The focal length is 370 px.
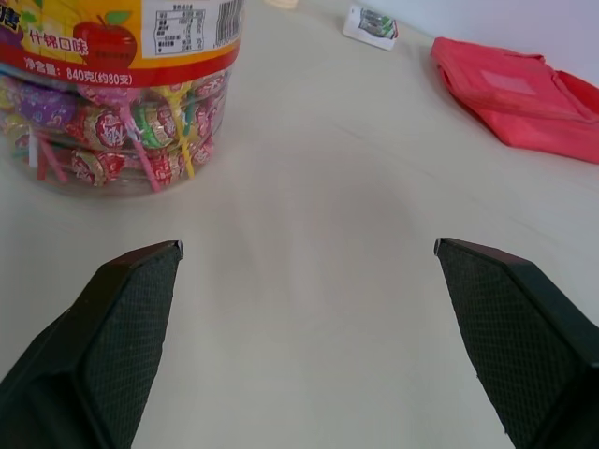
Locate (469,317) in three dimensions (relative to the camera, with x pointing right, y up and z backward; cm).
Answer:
(4.0, -2.2, -8.4)

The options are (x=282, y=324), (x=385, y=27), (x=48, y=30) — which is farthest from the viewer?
(x=385, y=27)

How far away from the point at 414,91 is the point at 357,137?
16.4cm

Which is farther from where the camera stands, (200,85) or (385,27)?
(385,27)

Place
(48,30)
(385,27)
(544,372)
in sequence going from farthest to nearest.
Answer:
(385,27)
(48,30)
(544,372)

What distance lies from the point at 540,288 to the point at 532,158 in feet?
1.343

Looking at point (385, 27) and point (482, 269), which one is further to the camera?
point (385, 27)

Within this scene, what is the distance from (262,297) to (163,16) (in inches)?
5.38

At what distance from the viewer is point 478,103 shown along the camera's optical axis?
409 mm

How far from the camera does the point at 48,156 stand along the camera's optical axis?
0.194m

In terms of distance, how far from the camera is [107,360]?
0.061 meters

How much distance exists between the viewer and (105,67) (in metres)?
0.154

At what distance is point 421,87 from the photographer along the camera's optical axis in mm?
452

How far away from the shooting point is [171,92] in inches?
7.02

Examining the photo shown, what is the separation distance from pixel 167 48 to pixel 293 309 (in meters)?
0.137

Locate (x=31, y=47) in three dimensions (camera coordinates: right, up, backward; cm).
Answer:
(-10.4, 6.9, -14.5)

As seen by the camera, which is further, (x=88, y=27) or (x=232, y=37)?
(x=232, y=37)

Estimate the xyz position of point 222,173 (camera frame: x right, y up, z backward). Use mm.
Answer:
(-49, 34, -256)

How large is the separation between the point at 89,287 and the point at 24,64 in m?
0.134

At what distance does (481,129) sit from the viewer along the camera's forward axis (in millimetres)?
419

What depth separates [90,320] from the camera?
6.1 cm

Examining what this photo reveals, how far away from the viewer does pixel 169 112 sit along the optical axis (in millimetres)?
189

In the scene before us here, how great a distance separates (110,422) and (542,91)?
0.607 metres
